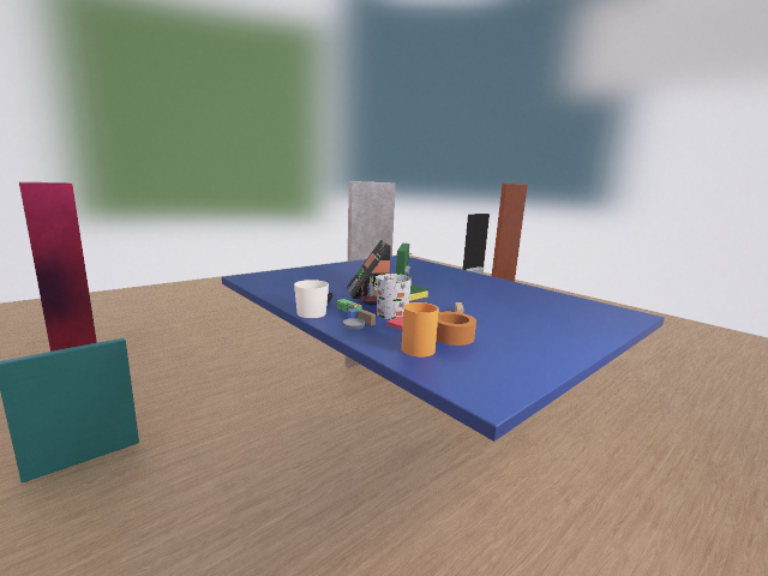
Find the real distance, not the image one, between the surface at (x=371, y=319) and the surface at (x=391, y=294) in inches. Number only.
3.7

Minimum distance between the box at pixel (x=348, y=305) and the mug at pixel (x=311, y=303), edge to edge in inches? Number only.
1.6

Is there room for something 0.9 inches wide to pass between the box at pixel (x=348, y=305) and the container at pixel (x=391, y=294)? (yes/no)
yes

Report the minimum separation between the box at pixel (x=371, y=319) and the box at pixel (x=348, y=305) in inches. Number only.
1.5

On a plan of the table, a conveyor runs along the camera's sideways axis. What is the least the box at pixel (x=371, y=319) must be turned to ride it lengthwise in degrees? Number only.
46

